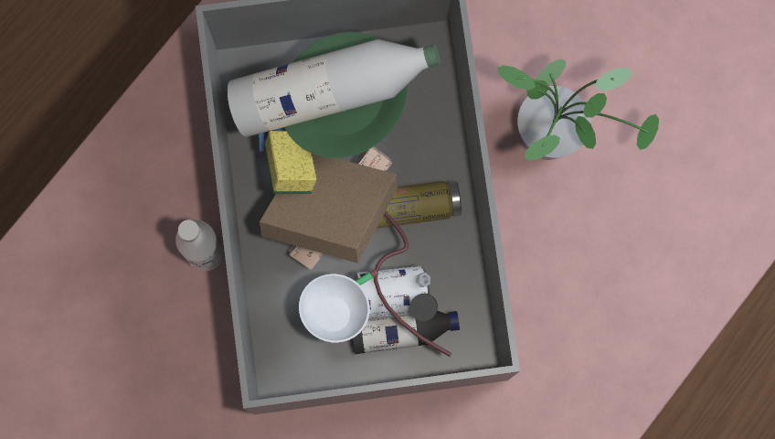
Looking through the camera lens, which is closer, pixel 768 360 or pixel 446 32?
pixel 446 32

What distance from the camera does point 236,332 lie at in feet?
7.538

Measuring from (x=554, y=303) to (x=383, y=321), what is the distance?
0.280 m

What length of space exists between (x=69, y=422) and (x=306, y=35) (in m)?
0.719

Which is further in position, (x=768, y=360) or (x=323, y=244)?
(x=768, y=360)

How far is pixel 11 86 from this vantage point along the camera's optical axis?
11.010 feet

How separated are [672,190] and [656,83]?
0.177m

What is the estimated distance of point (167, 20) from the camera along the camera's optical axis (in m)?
3.381

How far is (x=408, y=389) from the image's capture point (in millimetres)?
2365

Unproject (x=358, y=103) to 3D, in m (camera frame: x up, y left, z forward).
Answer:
(0.169, 0.042, 2.329)

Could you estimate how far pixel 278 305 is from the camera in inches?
99.29

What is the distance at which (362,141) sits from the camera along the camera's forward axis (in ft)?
7.778

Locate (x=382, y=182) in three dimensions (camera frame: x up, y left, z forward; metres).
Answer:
(0.056, 0.008, 2.398)

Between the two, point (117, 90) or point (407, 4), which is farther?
point (117, 90)

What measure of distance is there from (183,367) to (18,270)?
1.001 feet

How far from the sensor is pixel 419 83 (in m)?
2.581

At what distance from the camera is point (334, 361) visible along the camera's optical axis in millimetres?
2508
